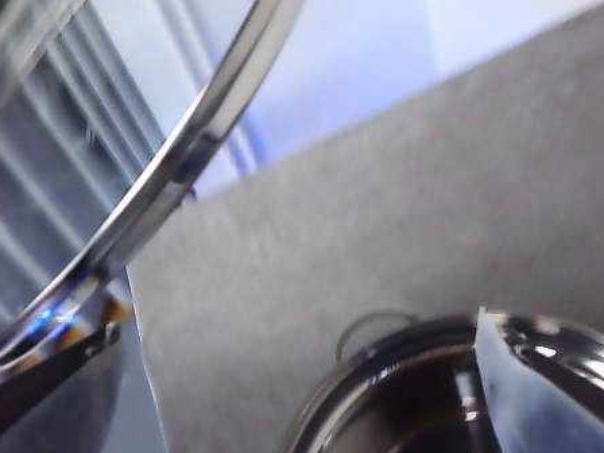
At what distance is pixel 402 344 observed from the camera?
38.1 centimetres

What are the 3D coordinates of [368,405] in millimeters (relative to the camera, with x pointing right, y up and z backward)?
(42, -113, -384)

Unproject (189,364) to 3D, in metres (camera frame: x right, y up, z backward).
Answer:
(-0.110, -0.136, -0.598)

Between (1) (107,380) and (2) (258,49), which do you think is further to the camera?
(2) (258,49)

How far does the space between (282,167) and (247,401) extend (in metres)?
0.332

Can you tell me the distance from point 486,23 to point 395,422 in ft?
3.525

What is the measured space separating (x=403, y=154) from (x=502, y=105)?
134mm

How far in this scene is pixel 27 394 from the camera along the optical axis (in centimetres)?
9.5

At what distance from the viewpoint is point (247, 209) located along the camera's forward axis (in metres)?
0.743

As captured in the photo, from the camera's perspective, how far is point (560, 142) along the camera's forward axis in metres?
0.659

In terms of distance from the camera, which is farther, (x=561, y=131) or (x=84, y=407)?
(x=561, y=131)

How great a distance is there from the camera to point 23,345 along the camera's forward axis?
0.695 ft

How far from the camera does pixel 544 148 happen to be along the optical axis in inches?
26.00

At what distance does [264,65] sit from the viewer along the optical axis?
0.195m

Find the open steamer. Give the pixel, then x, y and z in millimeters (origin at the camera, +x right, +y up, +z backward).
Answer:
(429, 442), at (88, -149, -420)

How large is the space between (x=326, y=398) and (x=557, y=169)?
1.309 feet

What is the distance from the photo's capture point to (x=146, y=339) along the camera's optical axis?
639mm

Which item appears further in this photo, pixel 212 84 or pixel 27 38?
pixel 27 38
